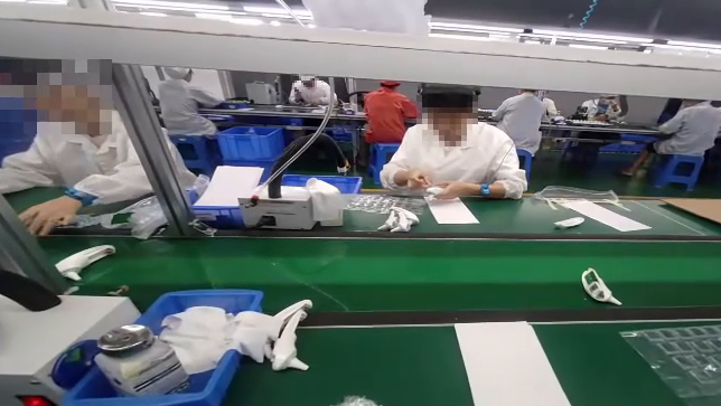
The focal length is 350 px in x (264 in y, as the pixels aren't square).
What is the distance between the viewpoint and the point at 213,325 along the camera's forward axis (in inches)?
20.77

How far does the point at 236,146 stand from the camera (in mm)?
3439

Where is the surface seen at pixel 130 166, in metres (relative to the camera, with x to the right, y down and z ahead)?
(-0.631, -0.129, 1.163)

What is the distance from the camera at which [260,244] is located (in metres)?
0.957

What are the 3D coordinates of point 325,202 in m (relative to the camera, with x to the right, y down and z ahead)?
(-0.078, 0.001, 0.885)

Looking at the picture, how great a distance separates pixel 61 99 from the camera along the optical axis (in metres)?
1.190

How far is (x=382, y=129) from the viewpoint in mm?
3395

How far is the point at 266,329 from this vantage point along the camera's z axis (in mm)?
484

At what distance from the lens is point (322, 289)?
102.1 centimetres

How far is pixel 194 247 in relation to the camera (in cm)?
92.7

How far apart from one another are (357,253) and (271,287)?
277 mm

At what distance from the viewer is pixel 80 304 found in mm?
489

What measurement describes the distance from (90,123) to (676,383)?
1537mm

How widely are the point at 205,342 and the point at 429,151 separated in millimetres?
997

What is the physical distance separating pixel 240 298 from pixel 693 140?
4825mm

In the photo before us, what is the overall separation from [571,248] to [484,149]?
0.511 meters

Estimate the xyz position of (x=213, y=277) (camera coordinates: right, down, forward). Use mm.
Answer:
(-379, 268, 1005)
